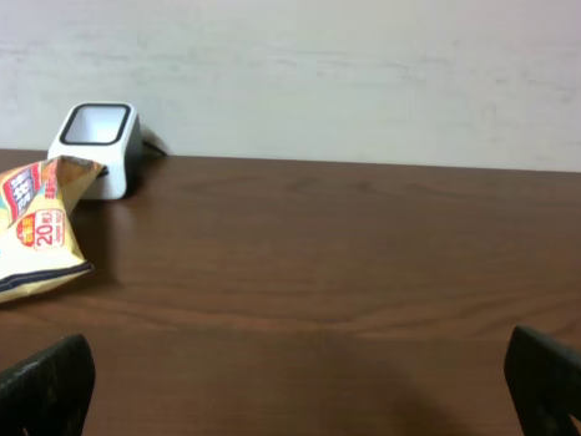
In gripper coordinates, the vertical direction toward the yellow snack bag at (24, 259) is down.
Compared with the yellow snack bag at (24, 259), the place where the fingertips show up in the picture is lower.
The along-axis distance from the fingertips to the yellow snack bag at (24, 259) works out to 19.1 cm.
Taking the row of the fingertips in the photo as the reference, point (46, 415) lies below it.
